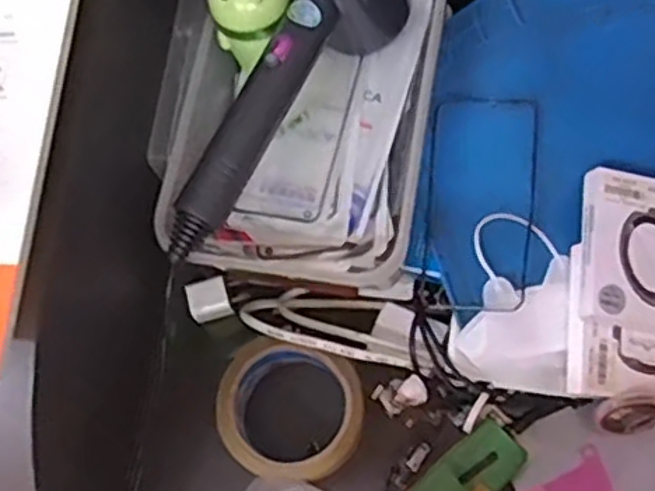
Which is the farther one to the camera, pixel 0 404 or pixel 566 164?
pixel 566 164

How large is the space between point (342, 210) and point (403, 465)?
18.5 centimetres

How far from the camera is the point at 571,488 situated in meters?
0.557

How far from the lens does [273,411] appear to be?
594mm

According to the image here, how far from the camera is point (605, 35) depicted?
0.578 meters

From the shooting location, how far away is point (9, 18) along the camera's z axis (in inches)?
17.54

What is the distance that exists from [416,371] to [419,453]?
0.204ft

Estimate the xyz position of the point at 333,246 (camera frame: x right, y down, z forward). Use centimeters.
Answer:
(0.4, 0.1, 53.8)

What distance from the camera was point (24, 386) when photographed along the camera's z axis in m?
0.432

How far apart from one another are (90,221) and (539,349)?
30.4 cm

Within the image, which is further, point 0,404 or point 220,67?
point 220,67

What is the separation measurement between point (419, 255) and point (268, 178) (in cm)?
11.6

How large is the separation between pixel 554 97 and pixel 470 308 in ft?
0.532

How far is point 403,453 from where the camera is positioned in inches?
22.78

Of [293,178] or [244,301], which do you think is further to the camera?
[244,301]

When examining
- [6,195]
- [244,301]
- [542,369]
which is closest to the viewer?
[6,195]

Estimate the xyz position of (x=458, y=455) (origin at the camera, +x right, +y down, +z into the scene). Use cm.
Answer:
(8.7, 14.0, 54.0)

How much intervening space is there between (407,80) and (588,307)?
20.1cm

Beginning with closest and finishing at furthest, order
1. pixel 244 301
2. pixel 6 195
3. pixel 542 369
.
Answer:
pixel 6 195 < pixel 542 369 < pixel 244 301

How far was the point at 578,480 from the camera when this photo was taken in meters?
0.557

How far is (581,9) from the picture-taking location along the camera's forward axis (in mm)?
563

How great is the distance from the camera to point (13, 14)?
0.446 m

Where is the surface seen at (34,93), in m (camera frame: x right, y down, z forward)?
(-0.150, -0.078, 0.430)
